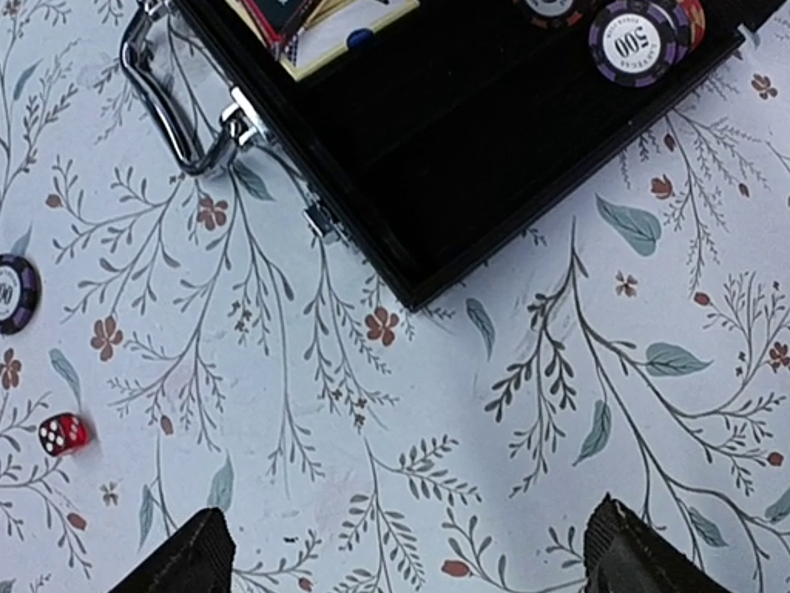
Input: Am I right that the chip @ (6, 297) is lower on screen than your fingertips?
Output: No.
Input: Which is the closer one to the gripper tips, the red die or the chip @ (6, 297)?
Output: The red die.
